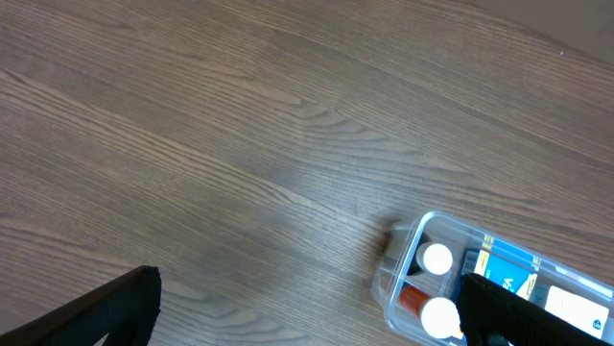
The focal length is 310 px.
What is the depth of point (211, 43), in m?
0.43
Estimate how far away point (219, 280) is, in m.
0.39
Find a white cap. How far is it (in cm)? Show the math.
Location: (436, 259)
Opposite edges: (417, 259), (452, 259)
Size in the image = 452 - 417 = 35 px
True size ≈ 3.3 cm
Distance = focal length × true size / size in the image = 310 × 3.3 / 35 = 29.2 cm
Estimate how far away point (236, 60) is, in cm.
43.4
